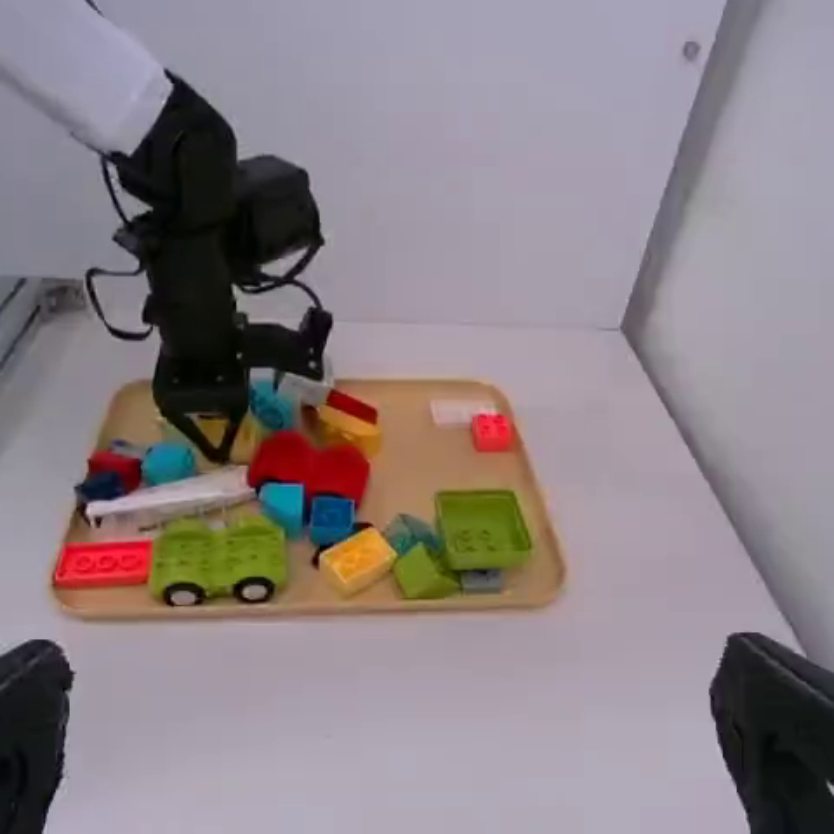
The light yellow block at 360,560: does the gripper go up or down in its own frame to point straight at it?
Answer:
down
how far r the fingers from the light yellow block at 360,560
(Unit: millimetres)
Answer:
410
